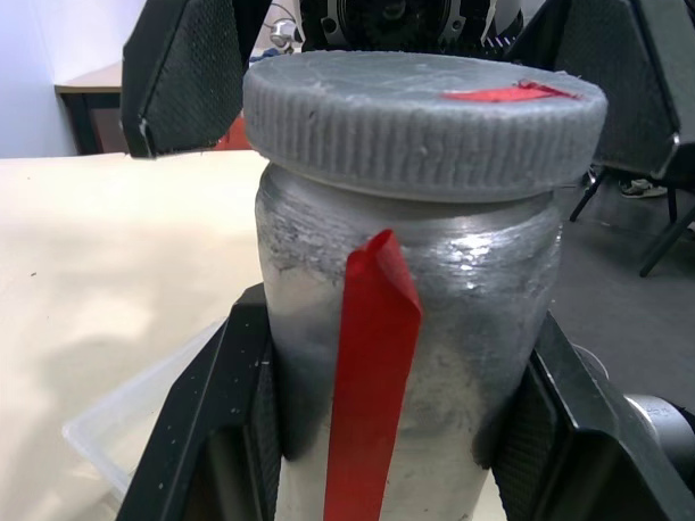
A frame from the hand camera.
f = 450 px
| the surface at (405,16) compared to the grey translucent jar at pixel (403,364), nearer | the grey translucent jar at pixel (403,364) |
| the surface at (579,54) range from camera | 3.2 inches |
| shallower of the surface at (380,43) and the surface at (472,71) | the surface at (472,71) |
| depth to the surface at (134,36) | 2.6 inches |
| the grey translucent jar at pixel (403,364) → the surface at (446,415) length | 0.5 inches |
